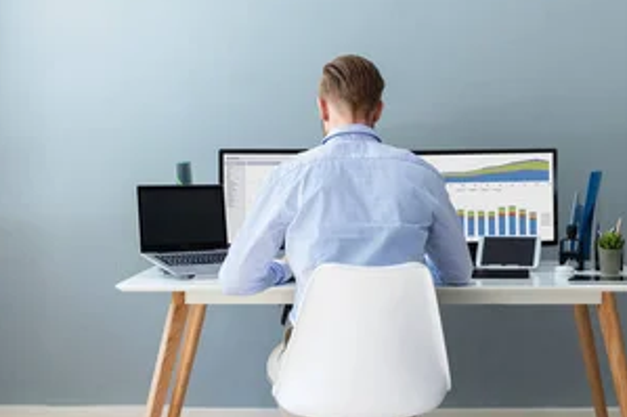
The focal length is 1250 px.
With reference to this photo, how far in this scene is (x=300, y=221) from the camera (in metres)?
3.10

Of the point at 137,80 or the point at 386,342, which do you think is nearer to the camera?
the point at 386,342

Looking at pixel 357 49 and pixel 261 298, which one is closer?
pixel 261 298

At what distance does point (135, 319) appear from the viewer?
14.4 ft

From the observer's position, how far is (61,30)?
4.39m

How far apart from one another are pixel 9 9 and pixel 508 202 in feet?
6.06

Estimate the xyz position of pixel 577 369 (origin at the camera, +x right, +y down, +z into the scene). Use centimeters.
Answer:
(92, 56, 429)

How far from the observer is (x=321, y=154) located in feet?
10.2

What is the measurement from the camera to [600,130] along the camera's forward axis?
4255 millimetres

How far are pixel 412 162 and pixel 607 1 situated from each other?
148 cm

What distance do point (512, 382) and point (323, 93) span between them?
1.57m

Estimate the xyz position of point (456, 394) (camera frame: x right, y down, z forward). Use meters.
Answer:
(0.50, 0.65, 4.33)

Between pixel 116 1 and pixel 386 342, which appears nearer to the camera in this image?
pixel 386 342

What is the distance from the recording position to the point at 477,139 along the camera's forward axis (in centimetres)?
428

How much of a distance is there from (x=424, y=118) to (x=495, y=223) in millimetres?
558

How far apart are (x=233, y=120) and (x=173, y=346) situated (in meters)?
1.16

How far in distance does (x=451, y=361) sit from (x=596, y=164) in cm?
85

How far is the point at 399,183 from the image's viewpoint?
3.08 metres

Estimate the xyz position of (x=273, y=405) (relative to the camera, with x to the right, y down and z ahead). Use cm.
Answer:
(-14, 69, 436)

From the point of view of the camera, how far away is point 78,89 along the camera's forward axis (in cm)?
438

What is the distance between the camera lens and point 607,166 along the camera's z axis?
4.26m
